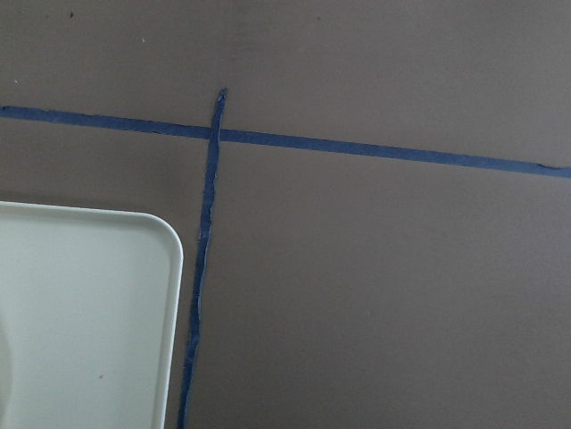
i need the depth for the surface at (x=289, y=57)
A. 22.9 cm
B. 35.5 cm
B. 35.5 cm
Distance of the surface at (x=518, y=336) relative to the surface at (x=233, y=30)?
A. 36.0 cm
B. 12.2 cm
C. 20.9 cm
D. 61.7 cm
A. 36.0 cm
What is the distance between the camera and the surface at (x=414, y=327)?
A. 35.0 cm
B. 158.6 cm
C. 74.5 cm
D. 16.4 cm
A. 35.0 cm
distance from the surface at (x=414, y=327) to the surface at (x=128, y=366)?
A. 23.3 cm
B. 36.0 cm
A. 23.3 cm
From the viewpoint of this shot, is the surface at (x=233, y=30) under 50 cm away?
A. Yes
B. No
A. Yes
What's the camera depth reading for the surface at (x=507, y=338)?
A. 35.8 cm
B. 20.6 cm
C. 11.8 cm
A. 35.8 cm
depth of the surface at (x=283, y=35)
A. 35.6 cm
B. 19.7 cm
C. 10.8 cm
A. 35.6 cm
